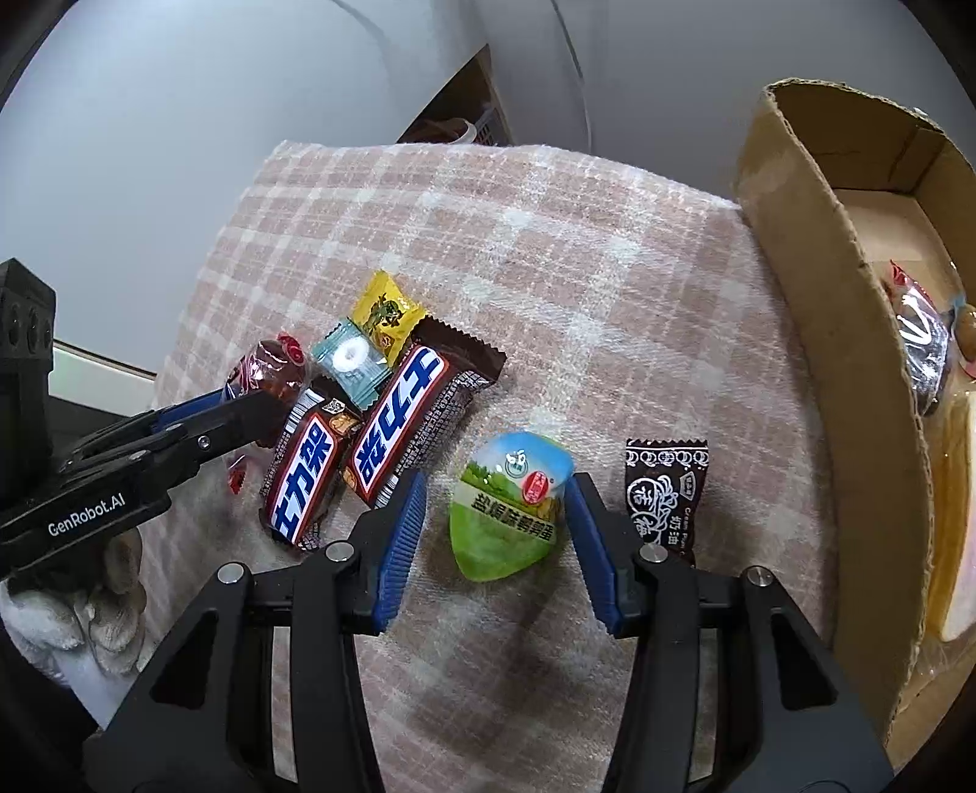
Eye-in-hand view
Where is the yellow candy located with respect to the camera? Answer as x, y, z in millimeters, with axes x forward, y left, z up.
(150, 43, 29)
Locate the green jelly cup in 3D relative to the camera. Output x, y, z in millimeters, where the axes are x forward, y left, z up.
(110, -4, -41)
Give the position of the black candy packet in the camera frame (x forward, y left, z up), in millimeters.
(106, -55, -34)
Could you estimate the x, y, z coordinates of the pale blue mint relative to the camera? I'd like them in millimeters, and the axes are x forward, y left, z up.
(154, 59, 11)
